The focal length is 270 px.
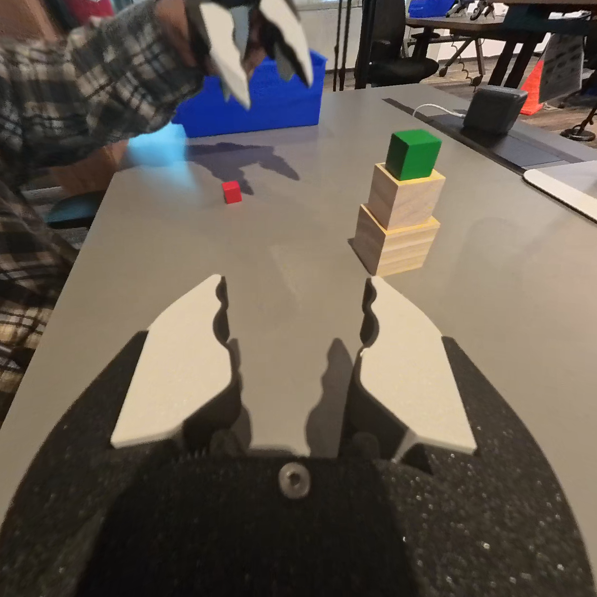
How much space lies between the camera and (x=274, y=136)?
51.4 cm

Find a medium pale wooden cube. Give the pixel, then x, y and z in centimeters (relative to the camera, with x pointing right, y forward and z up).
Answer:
(405, 198), at (8.1, 20.2, 7.5)

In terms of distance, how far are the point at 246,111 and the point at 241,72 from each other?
285 mm

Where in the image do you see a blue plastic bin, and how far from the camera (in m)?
(281, 109), 0.510 m

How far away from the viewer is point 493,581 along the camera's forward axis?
39 mm

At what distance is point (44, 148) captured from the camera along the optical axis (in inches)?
14.21

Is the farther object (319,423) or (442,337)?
(319,423)

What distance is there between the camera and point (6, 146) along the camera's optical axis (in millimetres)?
327

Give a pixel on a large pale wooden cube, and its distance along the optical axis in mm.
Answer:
[395,246], 231 mm

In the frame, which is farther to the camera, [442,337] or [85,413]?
[442,337]

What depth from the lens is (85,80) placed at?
0.323m

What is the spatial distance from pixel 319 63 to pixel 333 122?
0.329ft

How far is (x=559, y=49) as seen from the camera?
6.329ft

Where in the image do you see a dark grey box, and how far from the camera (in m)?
(494, 110), 0.465 m

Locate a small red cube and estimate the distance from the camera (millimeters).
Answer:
[232,191], 342 millimeters

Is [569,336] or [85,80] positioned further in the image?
[85,80]

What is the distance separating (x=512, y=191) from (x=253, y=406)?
1.363ft

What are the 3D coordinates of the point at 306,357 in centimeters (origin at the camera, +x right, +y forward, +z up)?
(0.6, 20.3, -4.5)

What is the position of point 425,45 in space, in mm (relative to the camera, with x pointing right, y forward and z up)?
(1156, 2426, 2296)

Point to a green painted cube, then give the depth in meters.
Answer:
(412, 153), 0.182 meters

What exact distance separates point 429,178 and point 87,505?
237 millimetres

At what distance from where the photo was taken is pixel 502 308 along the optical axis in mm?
229

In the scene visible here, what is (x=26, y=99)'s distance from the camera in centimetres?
31.9
